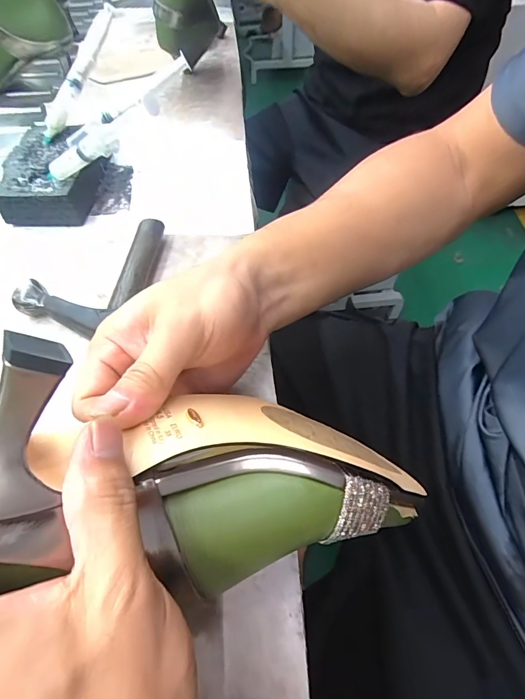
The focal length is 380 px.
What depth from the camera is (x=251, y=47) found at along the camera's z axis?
2211mm

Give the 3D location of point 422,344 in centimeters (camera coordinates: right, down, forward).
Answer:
(17.4, -0.5, 41.2)

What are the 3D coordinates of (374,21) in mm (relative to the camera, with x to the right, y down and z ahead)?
(138, -405, 472)

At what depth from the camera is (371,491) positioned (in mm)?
187

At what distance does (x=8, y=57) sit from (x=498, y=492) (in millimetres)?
900

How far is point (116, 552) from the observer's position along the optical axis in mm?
125

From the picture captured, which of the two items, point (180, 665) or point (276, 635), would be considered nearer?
point (180, 665)

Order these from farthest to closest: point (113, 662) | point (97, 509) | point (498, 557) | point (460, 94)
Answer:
1. point (460, 94)
2. point (498, 557)
3. point (97, 509)
4. point (113, 662)

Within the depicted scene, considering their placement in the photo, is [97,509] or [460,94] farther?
[460,94]

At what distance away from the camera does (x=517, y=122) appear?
0.840 ft

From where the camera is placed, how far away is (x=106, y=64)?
1.837 ft

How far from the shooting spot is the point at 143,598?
0.122 meters

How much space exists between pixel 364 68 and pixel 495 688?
66.7 cm

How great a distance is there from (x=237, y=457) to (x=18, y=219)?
33.6 centimetres

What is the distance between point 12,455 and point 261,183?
2.992 feet

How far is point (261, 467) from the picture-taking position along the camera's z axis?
0.587ft

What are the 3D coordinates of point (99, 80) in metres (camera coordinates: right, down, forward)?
(-0.236, -0.391, 0.546)

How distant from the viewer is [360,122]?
735 millimetres

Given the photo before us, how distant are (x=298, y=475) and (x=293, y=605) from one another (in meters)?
0.084

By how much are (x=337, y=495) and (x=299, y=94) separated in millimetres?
967

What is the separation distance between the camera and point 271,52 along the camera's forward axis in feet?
7.112

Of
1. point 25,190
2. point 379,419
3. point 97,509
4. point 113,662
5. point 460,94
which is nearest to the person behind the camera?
point 113,662

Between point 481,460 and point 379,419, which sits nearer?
point 481,460
